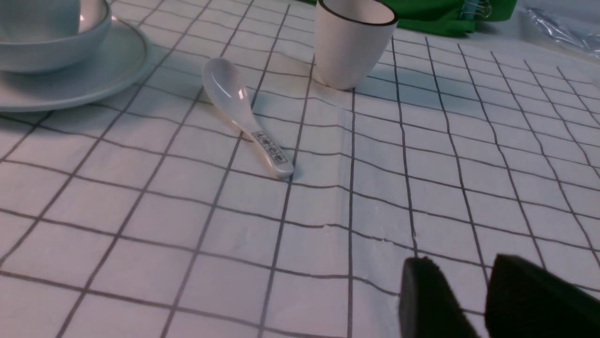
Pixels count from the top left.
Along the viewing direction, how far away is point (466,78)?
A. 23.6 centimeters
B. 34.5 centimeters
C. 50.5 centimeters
C
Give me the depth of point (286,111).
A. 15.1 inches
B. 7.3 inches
A
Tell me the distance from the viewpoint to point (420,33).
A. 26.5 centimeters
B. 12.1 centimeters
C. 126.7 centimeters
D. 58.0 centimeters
D
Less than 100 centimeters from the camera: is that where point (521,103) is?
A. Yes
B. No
A
